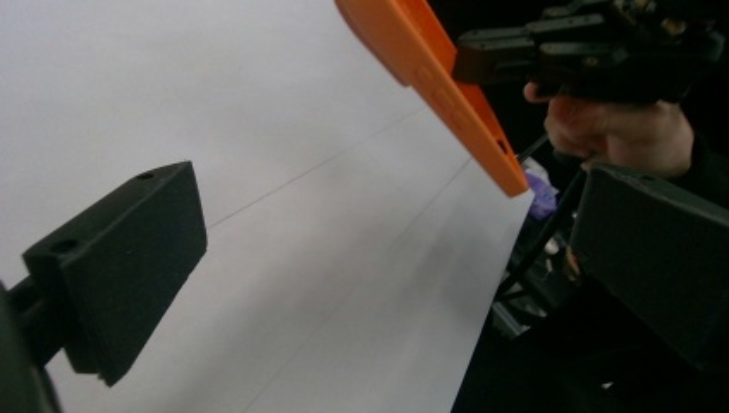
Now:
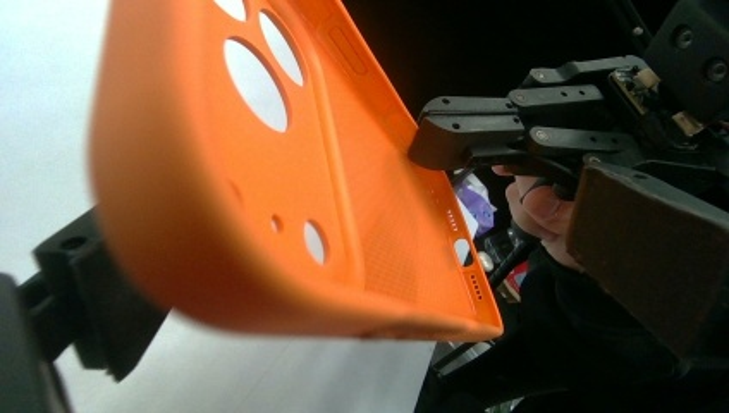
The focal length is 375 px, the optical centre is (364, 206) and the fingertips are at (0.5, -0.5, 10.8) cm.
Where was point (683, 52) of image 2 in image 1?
out of view
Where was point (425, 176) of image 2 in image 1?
[468, 94]
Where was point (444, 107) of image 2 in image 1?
[475, 36]
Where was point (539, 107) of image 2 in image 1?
[550, 32]
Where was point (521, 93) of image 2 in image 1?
[536, 24]
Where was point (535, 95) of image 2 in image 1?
[547, 24]
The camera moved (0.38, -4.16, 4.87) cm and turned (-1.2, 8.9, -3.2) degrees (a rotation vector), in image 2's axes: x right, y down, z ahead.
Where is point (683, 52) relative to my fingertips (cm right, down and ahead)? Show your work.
Match in image 1: out of view, so can't triangulate
Depth by eye: about 15.0 cm
Right of the camera = (x - centre x) * depth / focal length = (683 - 364) * 15.0 / 375 = 12.8 cm
Down from the camera = (y - centre y) * depth / focal length = (52 - 206) * 15.0 / 375 = -6.2 cm
Offset = (right, down, depth) - fingertips = (12.8, -6.2, 15.0) - (0.5, -0.5, 10.8) = (12.3, -5.7, 4.2) cm
Would the fingertips close on that exact spot? no
